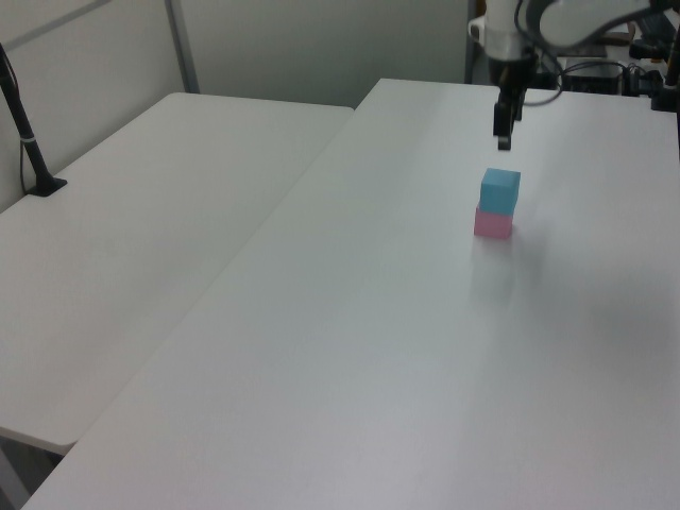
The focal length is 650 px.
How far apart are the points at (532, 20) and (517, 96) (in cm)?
20.7
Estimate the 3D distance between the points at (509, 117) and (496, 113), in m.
0.022
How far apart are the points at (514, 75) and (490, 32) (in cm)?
8.2
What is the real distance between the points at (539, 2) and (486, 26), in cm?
14.8
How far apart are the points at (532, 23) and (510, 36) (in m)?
0.101
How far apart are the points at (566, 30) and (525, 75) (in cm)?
18.2
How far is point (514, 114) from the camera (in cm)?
108.4
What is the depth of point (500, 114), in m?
1.056
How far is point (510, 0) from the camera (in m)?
0.945
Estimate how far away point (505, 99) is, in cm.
106.4
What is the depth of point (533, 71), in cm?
105.1
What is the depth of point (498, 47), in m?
1.005
